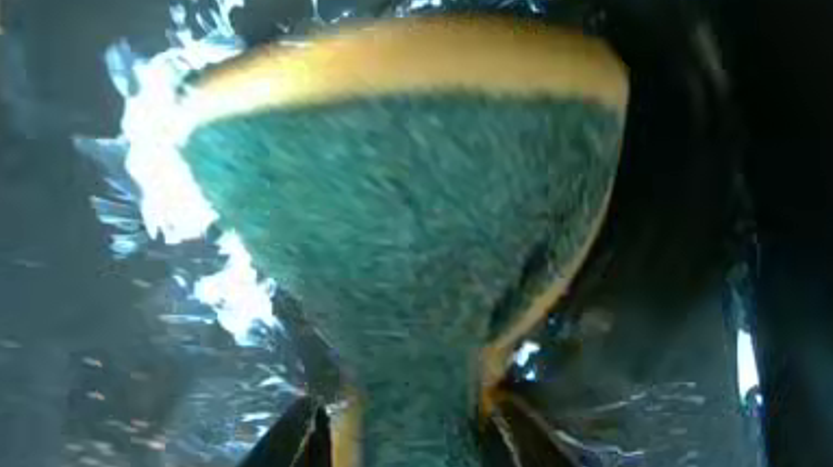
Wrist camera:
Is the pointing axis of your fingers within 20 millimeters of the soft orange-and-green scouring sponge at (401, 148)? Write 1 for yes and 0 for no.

0

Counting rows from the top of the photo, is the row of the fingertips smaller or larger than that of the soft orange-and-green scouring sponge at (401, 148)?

larger

